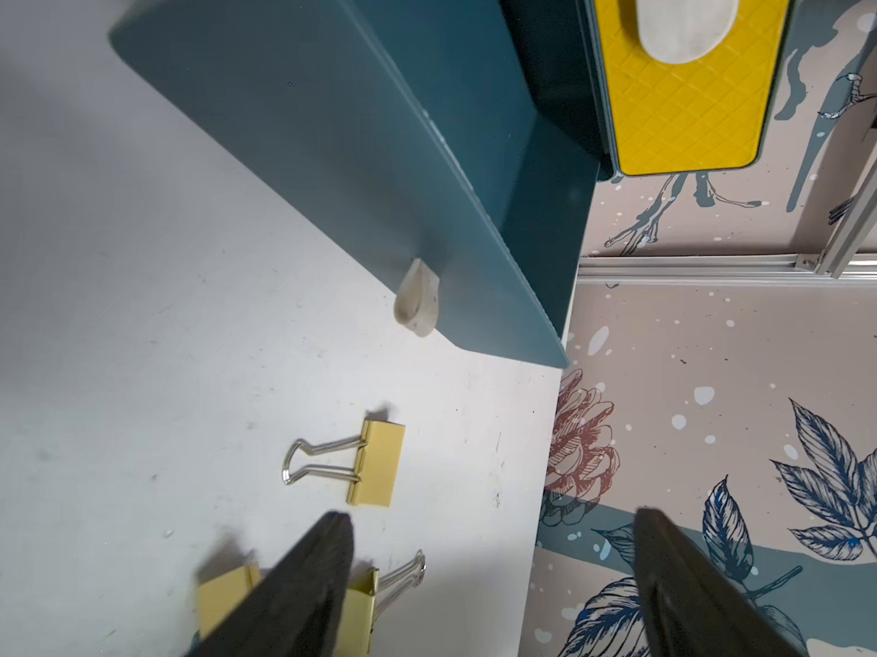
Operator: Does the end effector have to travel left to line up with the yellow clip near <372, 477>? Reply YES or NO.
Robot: YES
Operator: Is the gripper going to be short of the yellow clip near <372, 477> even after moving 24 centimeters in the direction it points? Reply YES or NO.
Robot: NO
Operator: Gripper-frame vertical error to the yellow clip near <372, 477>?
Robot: 12.6 centimeters down
